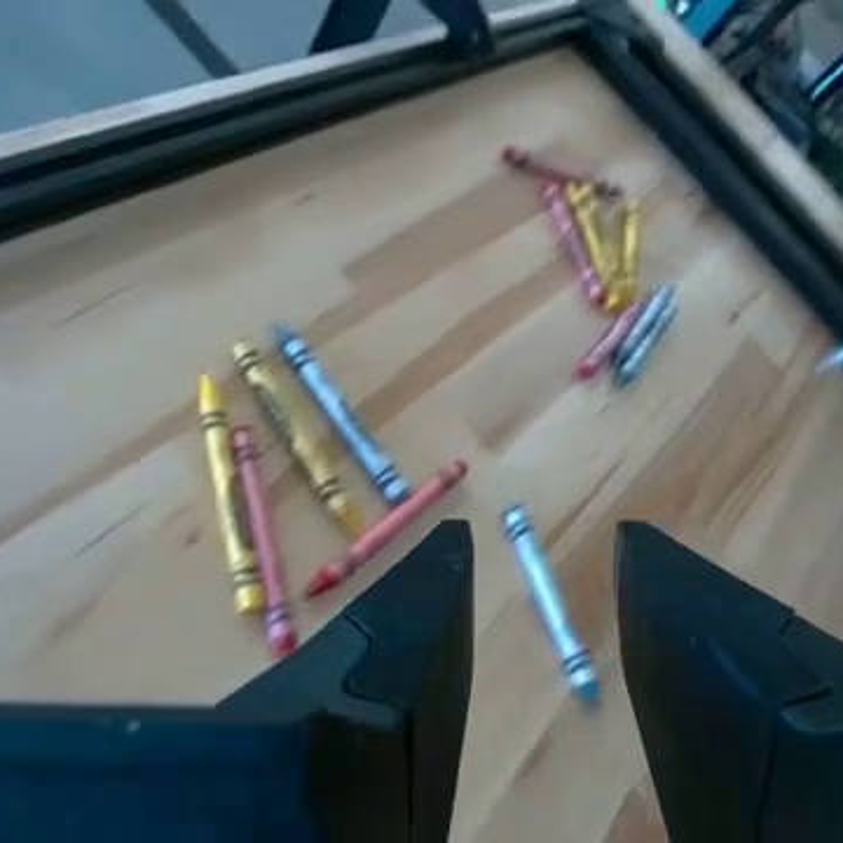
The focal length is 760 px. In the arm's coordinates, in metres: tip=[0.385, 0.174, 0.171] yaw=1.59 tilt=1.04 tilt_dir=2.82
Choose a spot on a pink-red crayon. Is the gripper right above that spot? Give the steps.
Pink-red crayon: at (371, 542)
Where the gripper would land: (241, 768)
Offset right in the image ≈ 0.034 m
Offset up in the image ≈ 0.083 m
Image right, in the arm's axes = (cos(yaw), sin(yaw)) = (cos(1.59), sin(1.59)) = (-0.019, 1.000)
Image up, in the arm's axes = (-sin(yaw), cos(yaw)) = (-1.000, -0.019)
Move = offset right × image right + offset up × image up = 0.034 × (-0.019, 1.000) + 0.083 × (-1.000, -0.019) = (-0.084, 0.032) m
Goal = tip + move = (0.385, 0.174) + (-0.084, 0.032) = (0.301, 0.206) m
Length of the move = √((-0.084)² + 0.032²) = 0.090 m
Lined up (within 0.02 m)? 0.090 ≥ 0.02, so no
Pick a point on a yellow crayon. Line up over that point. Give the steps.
Yellow crayon: at (209, 396)
Where the gripper would land: (241, 768)
Offset right in the image ≈ -0.038 m
Offset up in the image ≈ 0.126 m
Image right, in the arm's axes = (cos(yaw), sin(yaw)) = (cos(1.59), sin(1.59)) = (-0.019, 1.000)
Image up, in the arm's axes = (-sin(yaw), cos(yaw)) = (-1.000, -0.019)
Move = offset right × image right + offset up × image up = -0.038 × (-0.019, 1.000) + 0.126 × (-1.000, -0.019) = (-0.125, -0.040) m
Goal = tip + move = (0.385, 0.174) + (-0.125, -0.040) = (0.260, 0.134) m
Length of the move = √((-0.125)² + (-0.040)²) = 0.131 m
Lined up before the move (within 0.02 m)? 0.131 ≥ 0.02, so no
